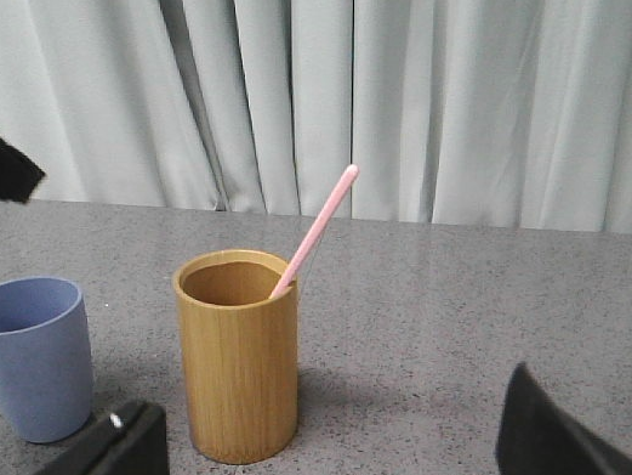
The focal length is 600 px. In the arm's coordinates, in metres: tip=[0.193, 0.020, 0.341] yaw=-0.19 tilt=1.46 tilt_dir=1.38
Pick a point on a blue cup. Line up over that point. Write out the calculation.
Blue cup: pixel (39, 389)
Going straight down, the gripper lands: below the picture
Offset right in the picture ≈ -0.200 m
Offset up in the picture ≈ 0.241 m
Picture right, in the arm's axes = (cos(yaw), sin(yaw)) = (cos(-0.19), sin(-0.19)) = (0.982, -0.189)
Picture up, in the arm's axes = (-sin(yaw), cos(yaw)) = (0.189, 0.982)
Move = offset right · picture right + offset up · picture up = -0.200 · (0.982, -0.189) + 0.241 · (0.189, 0.982) = (-0.151, 0.274) m
New position = tip + move = (0.193, 0.020) + (-0.151, 0.274) = (0.042, 0.294) m
Length of the move = √((-0.151)² + 0.274²) = 0.313 m
Lined up to begin with (within 0.02 m)? 0.313 ≥ 0.02, so no
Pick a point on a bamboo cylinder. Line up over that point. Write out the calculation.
Bamboo cylinder: pixel (239, 334)
Going straight down, the gripper lands: below the picture
Offset right in the picture ≈ -0.056 m
Offset up in the picture ≈ 0.224 m
Picture right, in the arm's axes = (cos(yaw), sin(yaw)) = (cos(-0.19), sin(-0.19)) = (0.982, -0.189)
Picture up, in the arm's axes = (-sin(yaw), cos(yaw)) = (0.189, 0.982)
Move = offset right · picture right + offset up · picture up = -0.056 · (0.982, -0.189) + 0.224 · (0.189, 0.982) = (-0.013, 0.231) m
New position = tip + move = (0.193, 0.020) + (-0.013, 0.231) = (0.180, 0.251) m
Length of the move = √((-0.013)² + 0.231²) = 0.231 m
Lined up to begin with (within 0.02 m)? 0.231 ≥ 0.02, so no
